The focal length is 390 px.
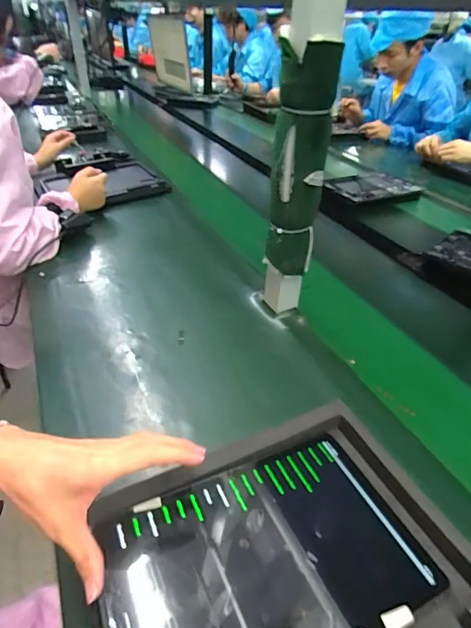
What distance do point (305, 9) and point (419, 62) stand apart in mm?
1294

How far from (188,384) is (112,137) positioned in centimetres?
117.7

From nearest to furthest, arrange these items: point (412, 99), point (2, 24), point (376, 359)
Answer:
point (376, 359) < point (2, 24) < point (412, 99)

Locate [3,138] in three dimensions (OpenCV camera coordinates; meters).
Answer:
(-0.384, -0.290, 0.651)

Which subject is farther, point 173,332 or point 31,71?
point 31,71

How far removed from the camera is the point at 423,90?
1.53m

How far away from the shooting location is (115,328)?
23.75 inches

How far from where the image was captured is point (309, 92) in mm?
437

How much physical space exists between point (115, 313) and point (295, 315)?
0.29m

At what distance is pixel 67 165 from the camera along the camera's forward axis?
40.84 inches

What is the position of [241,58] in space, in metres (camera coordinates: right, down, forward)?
(0.034, -1.561, 2.398)

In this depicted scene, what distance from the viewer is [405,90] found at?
62.51 inches

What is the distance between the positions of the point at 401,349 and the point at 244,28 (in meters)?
2.34

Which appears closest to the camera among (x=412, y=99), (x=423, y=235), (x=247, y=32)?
(x=423, y=235)

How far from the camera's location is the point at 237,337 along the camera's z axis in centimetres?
59.4

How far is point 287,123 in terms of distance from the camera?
1.506ft

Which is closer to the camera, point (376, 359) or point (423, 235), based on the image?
point (376, 359)

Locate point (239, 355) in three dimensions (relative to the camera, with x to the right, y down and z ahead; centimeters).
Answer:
(0.5, 6.1, 56.9)

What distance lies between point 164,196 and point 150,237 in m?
0.21

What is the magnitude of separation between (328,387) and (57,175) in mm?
910

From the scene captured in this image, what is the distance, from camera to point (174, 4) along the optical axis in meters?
1.84

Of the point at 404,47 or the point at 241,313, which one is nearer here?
the point at 241,313

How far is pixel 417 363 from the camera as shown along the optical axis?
1.888ft
